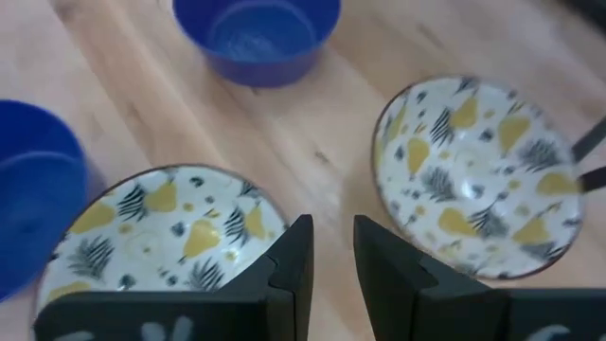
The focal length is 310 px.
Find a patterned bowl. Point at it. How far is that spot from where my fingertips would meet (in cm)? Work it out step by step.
Where the fingertips would meet: at (334, 224), depth ≈ 10.9 cm
Patterned bowl: at (474, 166), depth ≈ 21.2 cm
Ahead = object depth - fingertip depth = 21.2 - 10.9 = 10.3 cm
Right of the fingertips ≈ 10.7 cm
Down from the fingertips ≈ -2.2 cm
Straight-line distance = √(ahead² + right² + down²) = √(10.3² + 10.7² + (-2.2)²) = 15.0 cm
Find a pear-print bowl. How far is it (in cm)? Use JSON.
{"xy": [182, 225], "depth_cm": 18.2}
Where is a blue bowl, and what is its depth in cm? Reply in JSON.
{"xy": [259, 37], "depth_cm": 25.5}
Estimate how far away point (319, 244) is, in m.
0.198
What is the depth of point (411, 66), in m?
0.257
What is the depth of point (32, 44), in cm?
24.0
